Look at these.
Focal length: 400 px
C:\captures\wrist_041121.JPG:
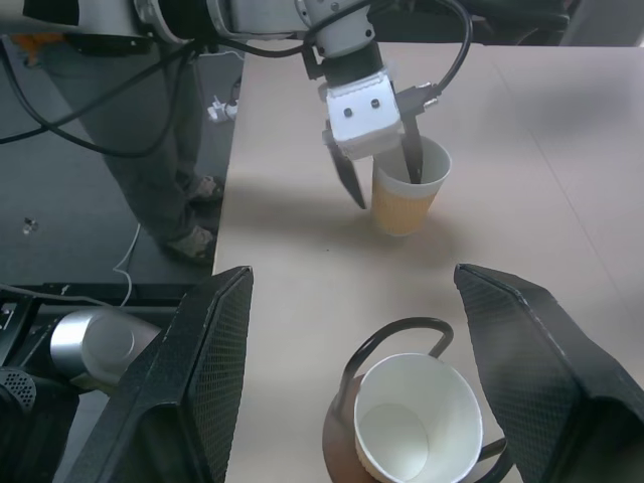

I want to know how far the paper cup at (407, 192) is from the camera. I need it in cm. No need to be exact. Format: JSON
{"answer_cm": 35}
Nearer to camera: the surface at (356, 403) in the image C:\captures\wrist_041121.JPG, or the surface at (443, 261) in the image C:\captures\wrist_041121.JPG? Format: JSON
{"answer": "surface at (356, 403) in the image C:\\captures\\wrist_041121.JPG"}
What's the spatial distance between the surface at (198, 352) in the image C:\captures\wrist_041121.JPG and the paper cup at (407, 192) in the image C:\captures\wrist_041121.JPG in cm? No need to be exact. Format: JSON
{"answer_cm": 31}
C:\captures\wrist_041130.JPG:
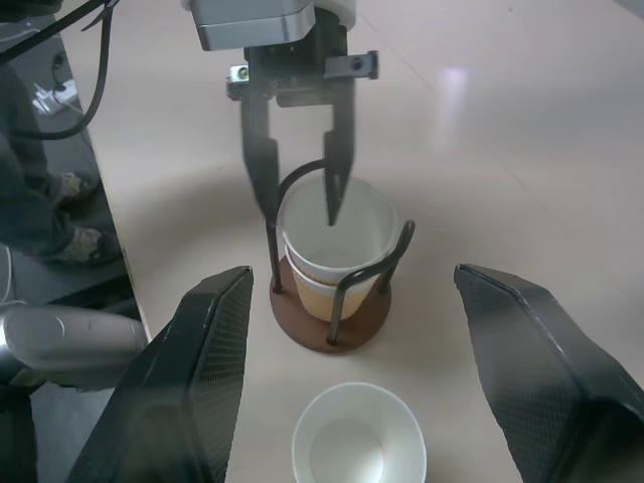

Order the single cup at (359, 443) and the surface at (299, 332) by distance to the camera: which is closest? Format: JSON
{"answer": "single cup at (359, 443)"}
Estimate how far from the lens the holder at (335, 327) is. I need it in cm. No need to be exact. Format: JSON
{"answer_cm": 28}
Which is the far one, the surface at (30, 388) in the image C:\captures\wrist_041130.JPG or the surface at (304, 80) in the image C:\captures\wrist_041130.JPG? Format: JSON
{"answer": "surface at (30, 388) in the image C:\\captures\\wrist_041130.JPG"}
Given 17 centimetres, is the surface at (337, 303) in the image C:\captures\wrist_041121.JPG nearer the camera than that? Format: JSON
{"answer": false}
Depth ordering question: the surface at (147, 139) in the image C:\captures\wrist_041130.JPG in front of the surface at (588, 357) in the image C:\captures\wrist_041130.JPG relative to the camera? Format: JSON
{"answer": false}
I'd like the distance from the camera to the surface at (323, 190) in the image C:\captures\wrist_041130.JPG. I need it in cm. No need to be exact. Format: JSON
{"answer_cm": 24}
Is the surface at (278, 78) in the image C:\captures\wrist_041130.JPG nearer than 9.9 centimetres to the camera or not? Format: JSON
{"answer": false}
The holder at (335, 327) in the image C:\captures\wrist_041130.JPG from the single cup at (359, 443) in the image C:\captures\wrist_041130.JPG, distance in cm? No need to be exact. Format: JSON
{"answer_cm": 8}
